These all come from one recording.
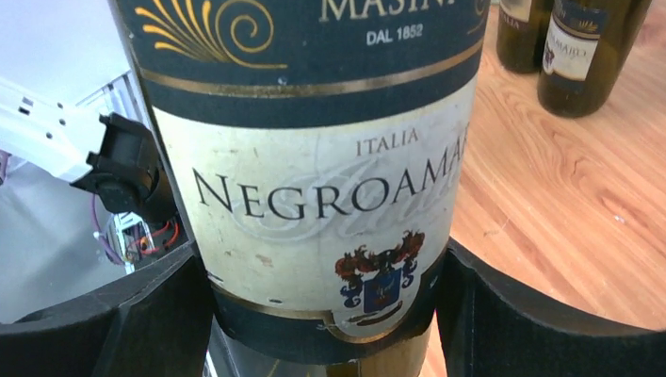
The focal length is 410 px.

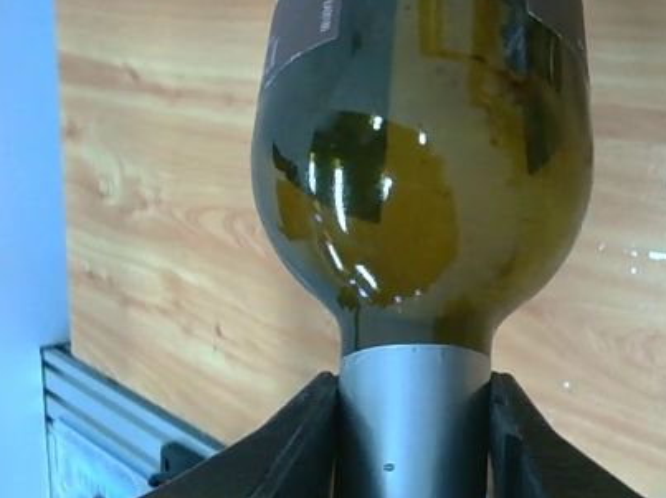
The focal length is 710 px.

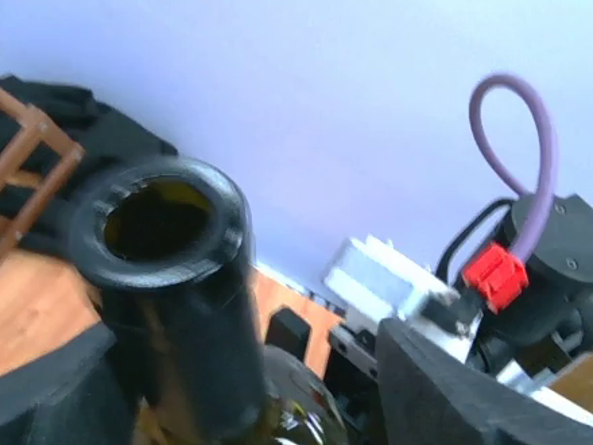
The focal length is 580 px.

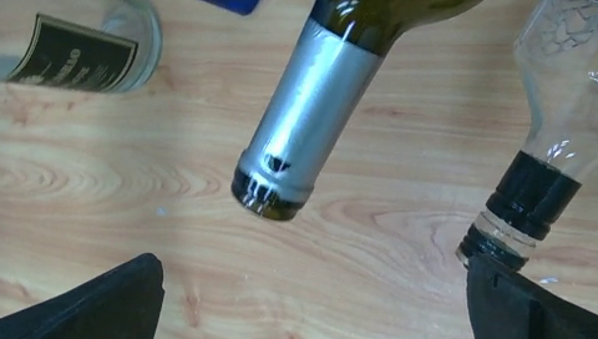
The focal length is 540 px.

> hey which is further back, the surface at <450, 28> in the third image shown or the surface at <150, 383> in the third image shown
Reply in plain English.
The surface at <450, 28> in the third image shown is more distant.
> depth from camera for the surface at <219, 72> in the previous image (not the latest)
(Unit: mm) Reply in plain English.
The camera is 807 mm from the surface at <219, 72> in the previous image (not the latest).
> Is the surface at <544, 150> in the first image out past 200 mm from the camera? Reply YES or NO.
YES
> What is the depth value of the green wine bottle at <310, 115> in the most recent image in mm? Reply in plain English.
It's 180 mm away.
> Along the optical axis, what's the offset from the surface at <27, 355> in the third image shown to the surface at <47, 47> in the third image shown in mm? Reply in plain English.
The surface at <47, 47> in the third image shown sits 245 mm further back.
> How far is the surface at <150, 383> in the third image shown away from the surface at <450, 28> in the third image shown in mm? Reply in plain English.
It's about 691 mm.
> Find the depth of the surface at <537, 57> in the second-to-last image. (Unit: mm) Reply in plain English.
Looks like 710 mm.
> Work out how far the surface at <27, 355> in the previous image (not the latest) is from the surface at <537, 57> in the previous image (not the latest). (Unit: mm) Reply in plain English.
Estimated: 672 mm.
